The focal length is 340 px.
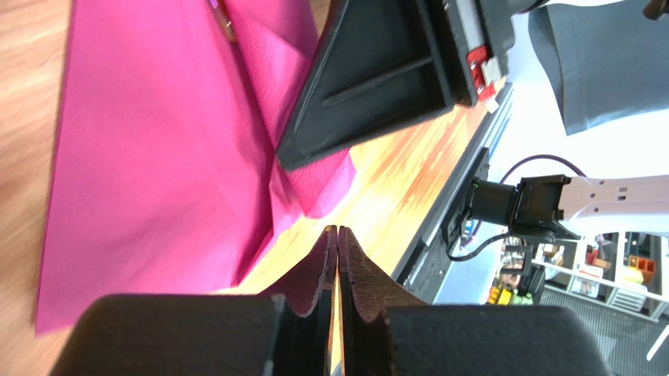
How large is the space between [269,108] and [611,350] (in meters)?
4.871

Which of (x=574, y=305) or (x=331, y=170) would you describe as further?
(x=574, y=305)

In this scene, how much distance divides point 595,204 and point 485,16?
0.363m

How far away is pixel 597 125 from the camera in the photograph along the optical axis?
0.401 meters

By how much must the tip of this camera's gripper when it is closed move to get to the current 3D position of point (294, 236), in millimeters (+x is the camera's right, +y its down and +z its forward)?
(-27, 10, 65)

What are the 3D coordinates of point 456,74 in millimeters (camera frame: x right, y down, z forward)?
(46, -46, 133)

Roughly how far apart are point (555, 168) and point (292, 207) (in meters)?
0.505

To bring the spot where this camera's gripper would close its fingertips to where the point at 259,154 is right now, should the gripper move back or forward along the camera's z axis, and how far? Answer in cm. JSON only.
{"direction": "forward", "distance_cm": 2.6}

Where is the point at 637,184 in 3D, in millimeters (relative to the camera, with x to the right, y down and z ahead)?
(317, -7, 356)

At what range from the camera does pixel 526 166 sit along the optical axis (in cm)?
57.8

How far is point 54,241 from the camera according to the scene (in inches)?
4.38

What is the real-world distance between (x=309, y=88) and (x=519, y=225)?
1.379ft

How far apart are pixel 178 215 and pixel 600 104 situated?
17.85 inches

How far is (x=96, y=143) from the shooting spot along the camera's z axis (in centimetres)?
11.5

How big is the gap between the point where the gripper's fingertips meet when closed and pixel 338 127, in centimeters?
4.8

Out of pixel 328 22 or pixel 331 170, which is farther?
pixel 331 170

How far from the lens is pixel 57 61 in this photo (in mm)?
103

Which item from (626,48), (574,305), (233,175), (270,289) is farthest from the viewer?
(574,305)

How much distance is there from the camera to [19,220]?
10.3cm

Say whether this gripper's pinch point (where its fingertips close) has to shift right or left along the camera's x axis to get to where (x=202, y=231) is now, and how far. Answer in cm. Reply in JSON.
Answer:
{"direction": "left", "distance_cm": 6.3}

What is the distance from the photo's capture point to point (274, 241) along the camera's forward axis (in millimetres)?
197

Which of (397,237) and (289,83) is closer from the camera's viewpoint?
(289,83)

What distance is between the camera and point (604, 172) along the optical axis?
20.28 inches

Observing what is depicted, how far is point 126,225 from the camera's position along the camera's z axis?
0.129 metres

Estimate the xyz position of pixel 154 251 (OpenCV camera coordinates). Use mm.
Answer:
(-77, 25, 140)

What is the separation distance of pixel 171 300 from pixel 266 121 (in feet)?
0.427

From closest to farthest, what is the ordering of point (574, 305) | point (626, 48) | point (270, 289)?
point (270, 289) < point (626, 48) < point (574, 305)
